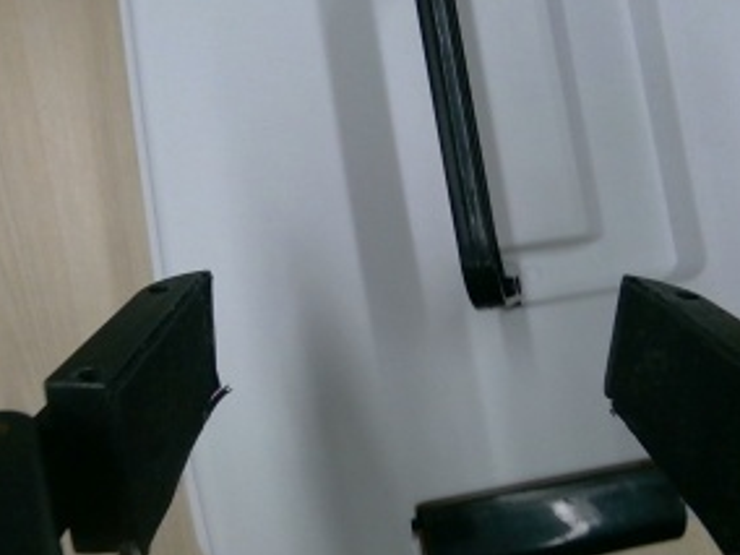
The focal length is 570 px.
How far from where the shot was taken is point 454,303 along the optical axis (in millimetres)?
147

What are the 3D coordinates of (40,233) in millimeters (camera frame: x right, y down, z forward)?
(-161, -22, 271)

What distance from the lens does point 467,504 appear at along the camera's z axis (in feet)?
0.464

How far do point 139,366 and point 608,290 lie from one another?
124 mm

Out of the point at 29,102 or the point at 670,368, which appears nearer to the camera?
the point at 670,368

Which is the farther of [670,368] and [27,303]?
[27,303]

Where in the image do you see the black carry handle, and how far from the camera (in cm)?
(457, 134), 14.0 cm

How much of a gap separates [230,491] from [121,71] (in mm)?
228

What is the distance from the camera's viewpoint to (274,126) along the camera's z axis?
0.148 meters

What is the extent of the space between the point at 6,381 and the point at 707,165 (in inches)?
11.83

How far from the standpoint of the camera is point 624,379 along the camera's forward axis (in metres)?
0.096

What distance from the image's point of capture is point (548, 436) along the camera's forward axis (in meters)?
0.146

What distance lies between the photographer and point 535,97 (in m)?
0.154

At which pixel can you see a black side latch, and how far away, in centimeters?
[543, 519], 14.2 centimeters

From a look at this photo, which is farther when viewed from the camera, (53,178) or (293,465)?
(53,178)

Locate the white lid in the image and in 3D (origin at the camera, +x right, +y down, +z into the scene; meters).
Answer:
(327,212), at (-0.011, -0.017, 0.147)

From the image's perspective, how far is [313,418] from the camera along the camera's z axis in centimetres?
14.3

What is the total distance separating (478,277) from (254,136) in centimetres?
6.8

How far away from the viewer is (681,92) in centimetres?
15.9

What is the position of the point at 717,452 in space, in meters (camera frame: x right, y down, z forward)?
(0.045, 0.023, 0.075)
